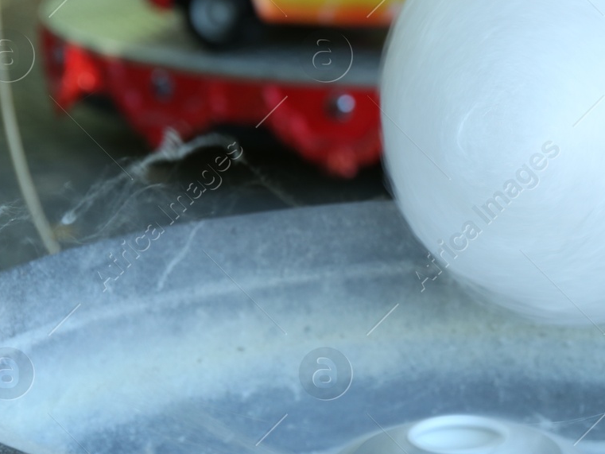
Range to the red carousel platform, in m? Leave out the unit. 4.75
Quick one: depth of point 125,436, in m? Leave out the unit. 2.49
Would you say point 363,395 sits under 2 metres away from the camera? no
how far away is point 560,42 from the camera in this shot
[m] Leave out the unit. 2.20
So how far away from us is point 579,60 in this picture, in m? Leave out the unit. 2.20
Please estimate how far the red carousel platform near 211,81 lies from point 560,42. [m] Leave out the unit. 2.65
